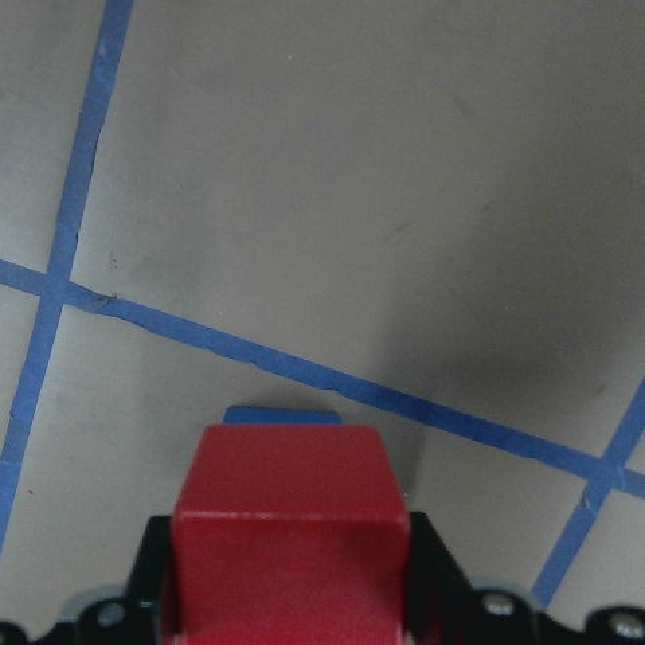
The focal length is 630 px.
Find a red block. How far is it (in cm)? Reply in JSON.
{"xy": [292, 523], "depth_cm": 13.1}
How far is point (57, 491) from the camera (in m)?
0.282
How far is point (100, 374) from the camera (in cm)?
26.6
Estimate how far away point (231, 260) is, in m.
0.248
